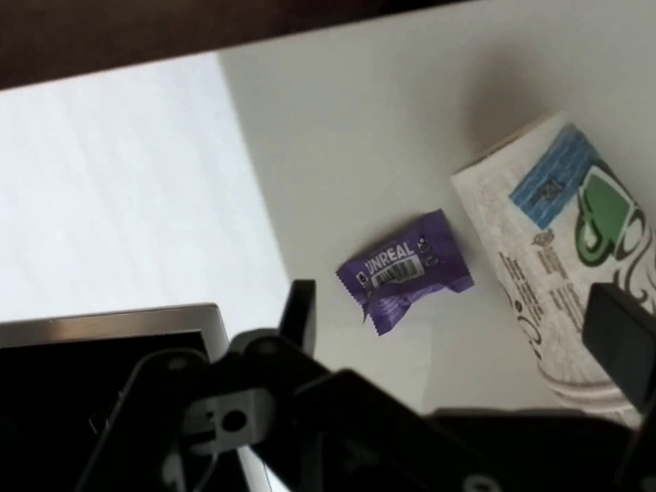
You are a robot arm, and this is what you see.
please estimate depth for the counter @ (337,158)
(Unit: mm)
about 284mm
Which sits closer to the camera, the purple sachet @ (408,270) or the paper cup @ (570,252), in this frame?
the paper cup
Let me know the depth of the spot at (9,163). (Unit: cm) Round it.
about 33cm
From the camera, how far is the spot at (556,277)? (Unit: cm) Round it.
about 21cm
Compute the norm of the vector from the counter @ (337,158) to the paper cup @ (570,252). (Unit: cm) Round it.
about 14cm
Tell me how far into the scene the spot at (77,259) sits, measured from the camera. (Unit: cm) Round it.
about 35cm
